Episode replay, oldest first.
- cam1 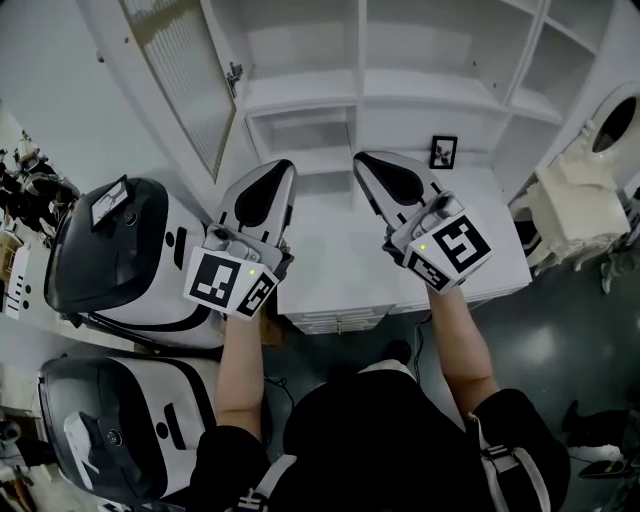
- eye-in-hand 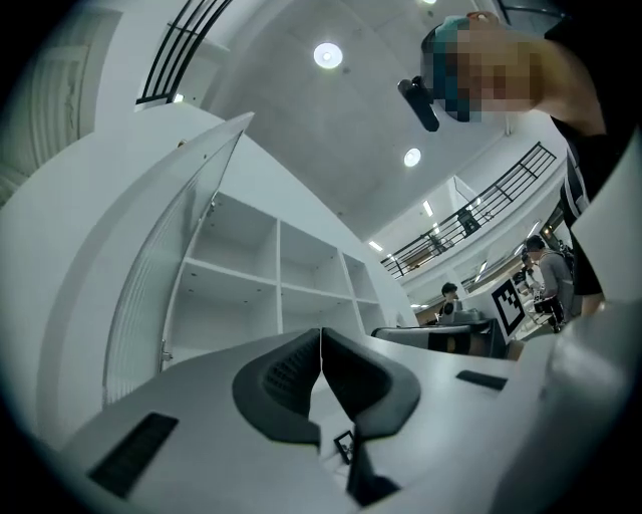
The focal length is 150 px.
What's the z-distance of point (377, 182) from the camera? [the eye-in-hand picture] 16.7 ft.
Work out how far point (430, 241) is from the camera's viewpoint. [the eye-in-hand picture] 14.6 ft.
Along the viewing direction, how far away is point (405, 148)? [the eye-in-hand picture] 13.2 ft.
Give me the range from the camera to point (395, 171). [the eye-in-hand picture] 15.4 ft.
